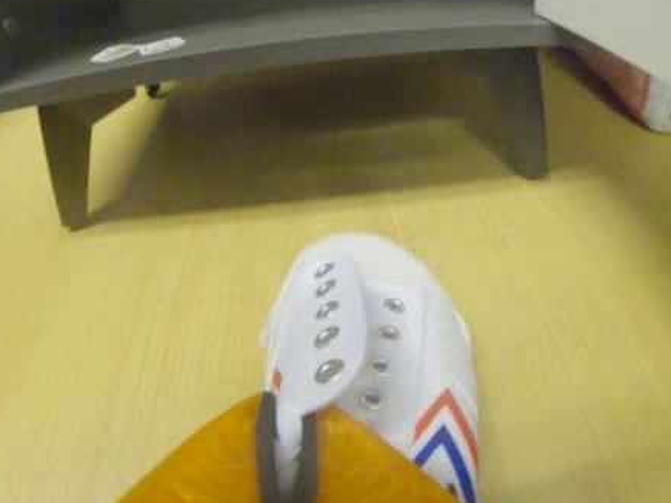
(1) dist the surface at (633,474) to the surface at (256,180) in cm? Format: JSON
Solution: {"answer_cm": 32.8}
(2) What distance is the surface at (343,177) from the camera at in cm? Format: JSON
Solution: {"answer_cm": 36.6}
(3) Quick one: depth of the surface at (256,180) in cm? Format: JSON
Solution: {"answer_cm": 37.5}
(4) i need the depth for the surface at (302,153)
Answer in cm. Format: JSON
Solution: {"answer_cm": 40.3}
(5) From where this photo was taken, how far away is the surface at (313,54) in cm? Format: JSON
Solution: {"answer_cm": 25.4}
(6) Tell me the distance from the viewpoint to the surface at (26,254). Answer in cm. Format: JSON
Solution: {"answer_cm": 32.5}
